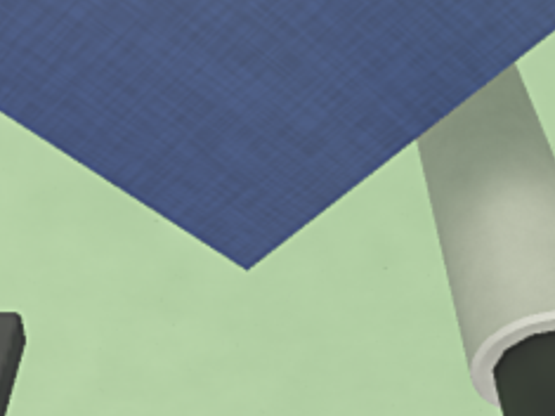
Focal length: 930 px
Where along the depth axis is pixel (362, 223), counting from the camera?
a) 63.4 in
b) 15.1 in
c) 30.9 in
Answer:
a
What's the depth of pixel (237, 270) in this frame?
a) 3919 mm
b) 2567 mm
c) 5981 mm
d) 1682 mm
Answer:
d
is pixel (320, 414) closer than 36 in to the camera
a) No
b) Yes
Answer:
a
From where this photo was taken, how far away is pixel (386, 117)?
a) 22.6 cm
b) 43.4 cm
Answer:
b
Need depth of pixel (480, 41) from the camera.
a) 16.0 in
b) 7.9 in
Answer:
a
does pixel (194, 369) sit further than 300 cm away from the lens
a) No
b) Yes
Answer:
a
